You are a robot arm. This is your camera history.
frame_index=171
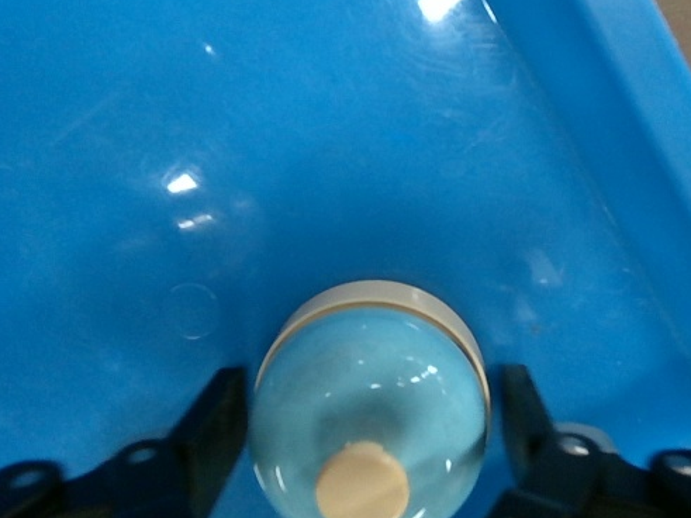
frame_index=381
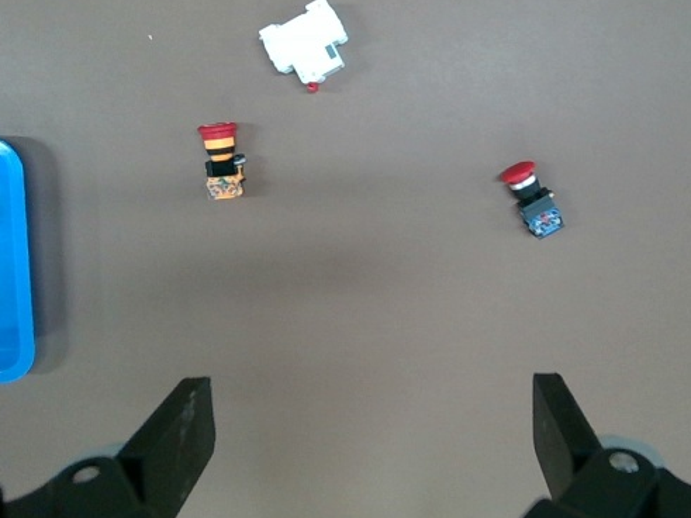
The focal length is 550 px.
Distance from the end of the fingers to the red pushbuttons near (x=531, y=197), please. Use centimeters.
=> 43.5 cm.
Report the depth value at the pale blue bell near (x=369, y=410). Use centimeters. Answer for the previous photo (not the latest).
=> 12.2 cm.
